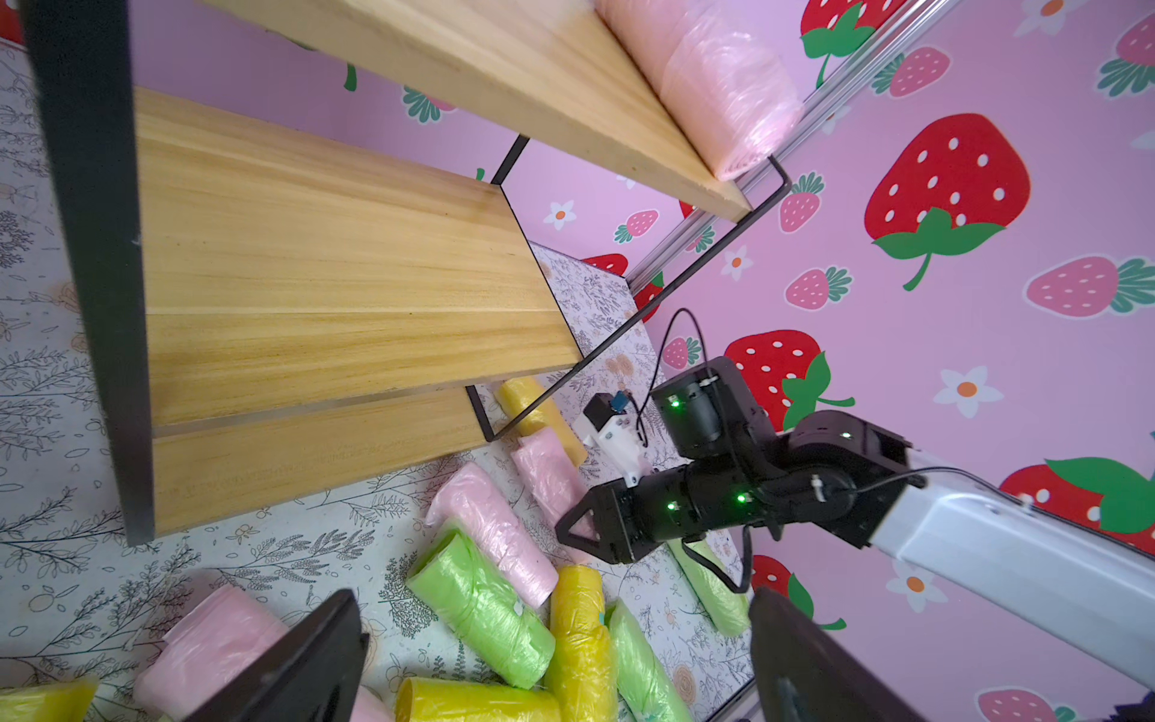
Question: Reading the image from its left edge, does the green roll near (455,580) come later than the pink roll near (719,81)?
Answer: No

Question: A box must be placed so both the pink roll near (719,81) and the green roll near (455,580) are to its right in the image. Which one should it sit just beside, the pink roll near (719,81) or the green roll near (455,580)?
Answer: The green roll

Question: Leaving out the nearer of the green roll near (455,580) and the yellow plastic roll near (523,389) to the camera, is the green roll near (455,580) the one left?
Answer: No

